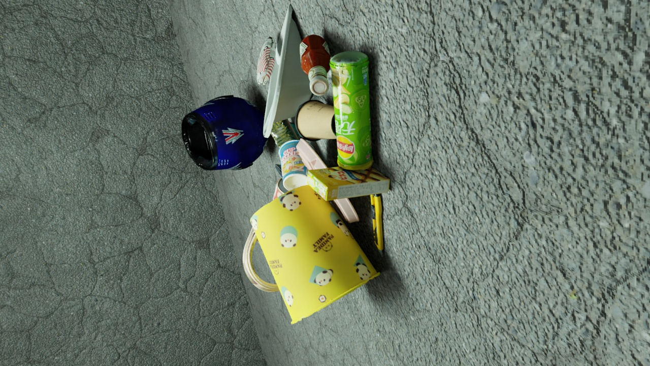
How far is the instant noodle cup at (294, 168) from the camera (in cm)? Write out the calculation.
Edges: (289, 140), (296, 188)
True size: about 12.3 cm
Size in pixels = sqrt((296 - 289)^2 + (188 - 140)^2) = 49 px
Focal length: about 470 px
Depth = focal length * true size / size in pixels = 470 * 12.3 / 49 = 118.0 cm
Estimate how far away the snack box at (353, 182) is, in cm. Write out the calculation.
Edges: (310, 186), (388, 177)
True size: about 15.2 cm
Size in pixels = sqrt((388 - 310)^2 + (186 - 177)^2) = 79 px
Depth = focal length * true size / size in pixels = 470 * 15.2 / 79 = 90.4 cm
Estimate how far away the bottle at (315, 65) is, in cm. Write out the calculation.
Edges: (312, 34), (319, 95)
True size: about 11.9 cm
Size in pixels = sqrt((319 - 312)^2 + (95 - 34)^2) = 61 px
Depth = focal length * true size / size in pixels = 470 * 11.9 / 61 = 91.7 cm
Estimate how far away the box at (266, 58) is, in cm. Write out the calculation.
Edges: (271, 37), (260, 84)
True size: about 12.3 cm
Size in pixels = sqrt((271 - 260)^2 + (84 - 37)^2) = 48 px
Depth = focal length * true size / size in pixels = 470 * 12.3 / 48 = 120.4 cm
